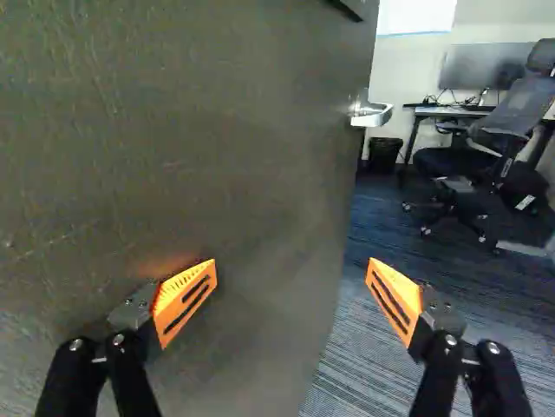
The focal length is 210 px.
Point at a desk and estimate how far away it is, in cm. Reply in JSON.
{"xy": [442, 111], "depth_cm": 189.7}
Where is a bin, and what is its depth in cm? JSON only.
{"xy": [382, 155], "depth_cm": 252.2}
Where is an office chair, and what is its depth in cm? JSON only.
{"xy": [499, 142], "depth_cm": 129.1}
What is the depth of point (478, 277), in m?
1.246
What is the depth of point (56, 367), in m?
0.087
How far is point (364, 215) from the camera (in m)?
1.875
